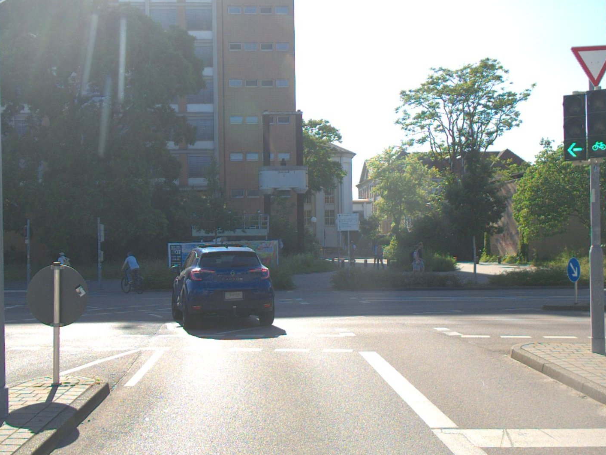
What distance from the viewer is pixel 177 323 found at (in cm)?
1472

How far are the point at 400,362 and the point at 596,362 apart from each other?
7.52 ft

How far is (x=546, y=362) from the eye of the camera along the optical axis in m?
8.30

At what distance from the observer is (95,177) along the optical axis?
144 ft

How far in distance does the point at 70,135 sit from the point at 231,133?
30.9 m

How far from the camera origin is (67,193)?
139 feet

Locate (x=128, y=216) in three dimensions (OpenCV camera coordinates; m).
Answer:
(-11.36, -0.71, 44.76)

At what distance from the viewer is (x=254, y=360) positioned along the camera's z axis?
9.04 metres

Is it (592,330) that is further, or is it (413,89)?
(413,89)

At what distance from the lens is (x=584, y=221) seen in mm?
40626

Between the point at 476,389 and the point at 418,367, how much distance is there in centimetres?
121

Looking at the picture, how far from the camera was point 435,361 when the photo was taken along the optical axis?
8.96 m

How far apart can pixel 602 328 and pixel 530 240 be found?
27.6 meters

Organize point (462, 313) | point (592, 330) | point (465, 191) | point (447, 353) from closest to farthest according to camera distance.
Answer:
point (447, 353) → point (592, 330) → point (462, 313) → point (465, 191)

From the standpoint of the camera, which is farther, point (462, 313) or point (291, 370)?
point (462, 313)

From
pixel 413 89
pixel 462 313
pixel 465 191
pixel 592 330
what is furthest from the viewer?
pixel 413 89

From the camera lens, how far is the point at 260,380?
7.81 meters

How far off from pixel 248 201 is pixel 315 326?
58.4 m

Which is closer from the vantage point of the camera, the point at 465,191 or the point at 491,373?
the point at 491,373

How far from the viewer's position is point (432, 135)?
64.8 meters

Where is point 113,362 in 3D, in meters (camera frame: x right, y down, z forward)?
(-2.53, 1.71, 9.13)

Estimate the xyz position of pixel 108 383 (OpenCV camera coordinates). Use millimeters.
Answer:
(-1989, 1518, 7009)

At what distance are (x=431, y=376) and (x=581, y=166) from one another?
3133 centimetres
